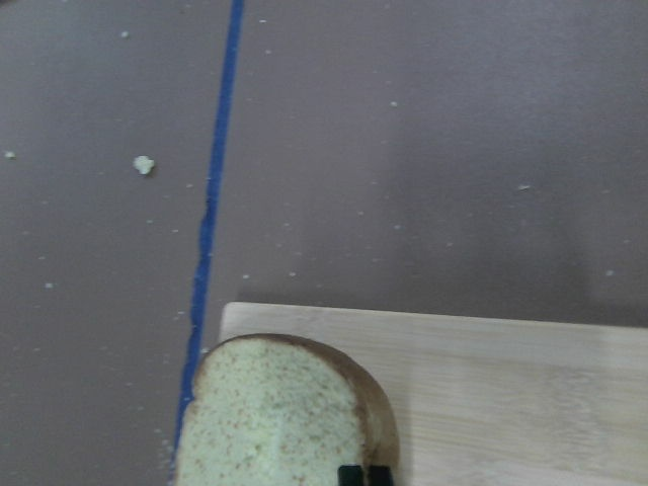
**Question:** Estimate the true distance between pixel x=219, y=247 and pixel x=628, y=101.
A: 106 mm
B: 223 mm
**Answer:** B: 223 mm

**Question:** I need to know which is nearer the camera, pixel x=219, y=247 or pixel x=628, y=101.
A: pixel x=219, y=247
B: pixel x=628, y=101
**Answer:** B: pixel x=628, y=101

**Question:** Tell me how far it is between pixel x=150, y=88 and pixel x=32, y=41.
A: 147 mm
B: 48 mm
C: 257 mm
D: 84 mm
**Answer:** A: 147 mm

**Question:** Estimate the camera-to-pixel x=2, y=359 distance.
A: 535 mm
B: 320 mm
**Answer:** B: 320 mm

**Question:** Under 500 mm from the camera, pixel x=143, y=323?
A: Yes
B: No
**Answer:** A: Yes

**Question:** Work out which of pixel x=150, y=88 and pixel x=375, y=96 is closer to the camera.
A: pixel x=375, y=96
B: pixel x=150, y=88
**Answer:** A: pixel x=375, y=96

